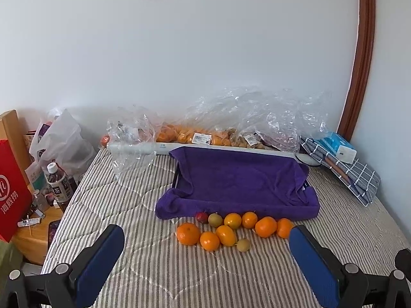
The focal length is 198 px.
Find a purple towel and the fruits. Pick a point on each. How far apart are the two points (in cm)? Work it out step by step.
Purple towel: at (239, 186), depth: about 47.0 cm
Fruits: at (229, 233), depth: about 33.2 cm
Difference across the image: about 8.1 cm
Depth difference = 47.0 - 33.2 = 13.8 cm
Straight-line distance = sqrt(difference across the image^2 + depth difference^2) = sqrt(8.1^2 + 13.8^2) = 16.0 cm
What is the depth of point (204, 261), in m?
0.307
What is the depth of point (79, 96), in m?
0.572
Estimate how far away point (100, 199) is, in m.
0.395
